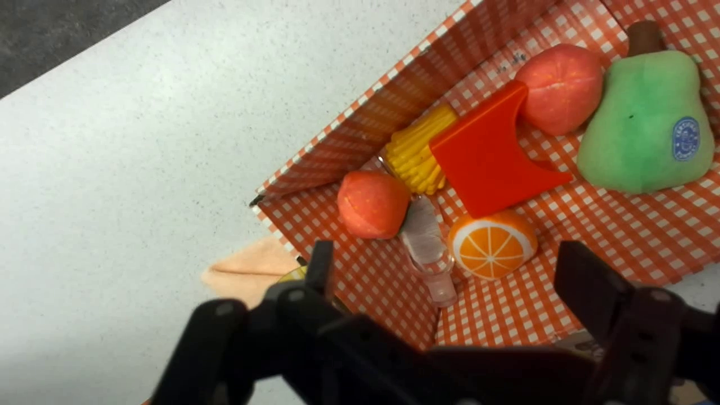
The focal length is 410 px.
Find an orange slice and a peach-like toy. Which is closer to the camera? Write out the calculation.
Orange slice: at (491, 248), depth ≈ 28.3 cm
Peach-like toy: at (559, 89), depth ≈ 23.6 cm
Compare the depths: 23.6 < 28.3
Closer to the camera: peach-like toy
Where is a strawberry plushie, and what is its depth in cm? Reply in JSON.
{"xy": [374, 203], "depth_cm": 27.0}
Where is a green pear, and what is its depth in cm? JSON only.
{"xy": [644, 124], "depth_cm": 22.3}
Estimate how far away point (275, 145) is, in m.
0.353
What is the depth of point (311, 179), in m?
0.280
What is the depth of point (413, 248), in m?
0.324
